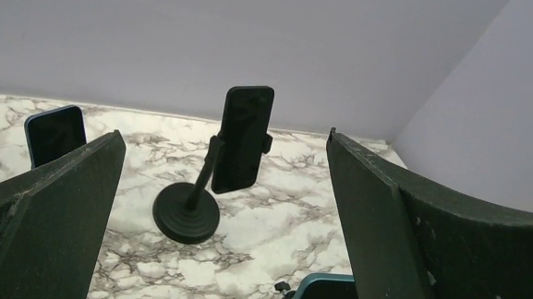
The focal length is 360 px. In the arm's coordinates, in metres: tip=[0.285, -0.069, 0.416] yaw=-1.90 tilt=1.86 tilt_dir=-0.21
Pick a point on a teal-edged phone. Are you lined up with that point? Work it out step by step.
Teal-edged phone: at (325, 294)
Spot straight below the gripper: below the picture
Error right in the picture ≈ 0.149 m
Error up in the picture ≈ 0.049 m
Picture right, in the arm's axes = (cos(yaw), sin(yaw)) = (cos(-1.90), sin(-1.90)) = (-0.323, -0.946)
Picture up, in the arm's axes = (-sin(yaw), cos(yaw)) = (0.946, -0.323)
Move = error right × picture right + error up × picture up = 0.149 × (-0.323, -0.946) + 0.049 × (0.946, -0.323) = (-0.002, -0.157) m
New position = tip + move = (0.285, -0.069) + (-0.002, -0.157) = (0.283, -0.226) m
Distance to move = √((-0.002)² + (-0.157)²) = 0.157 m
Lined up (within 0.02 m)? 0.157 ≥ 0.02, so no
